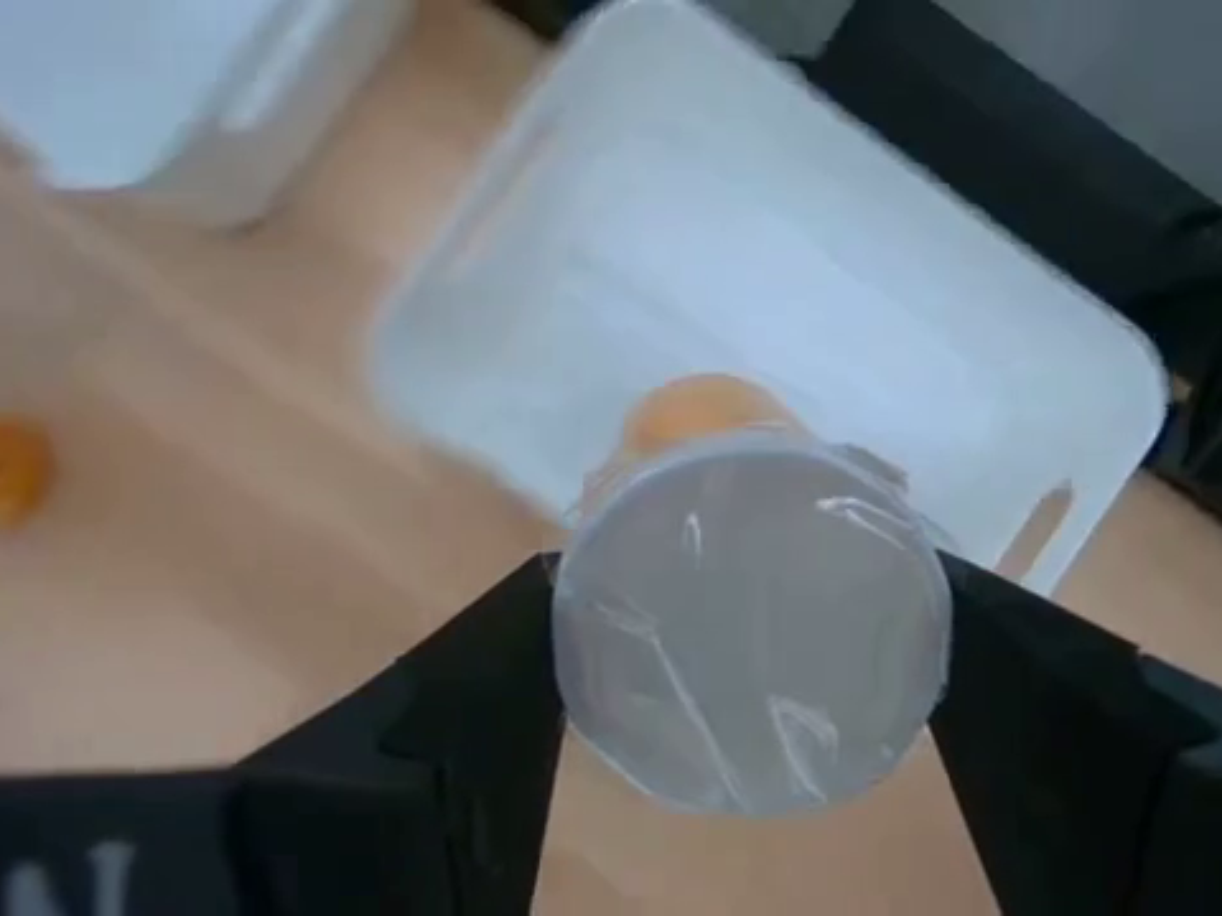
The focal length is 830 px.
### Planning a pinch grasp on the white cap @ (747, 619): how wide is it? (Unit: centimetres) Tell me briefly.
The physical width of the white cap @ (747, 619) comes out to 4.4 cm.

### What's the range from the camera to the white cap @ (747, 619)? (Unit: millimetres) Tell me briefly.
The camera sees the white cap @ (747, 619) at a depth of 90 mm.

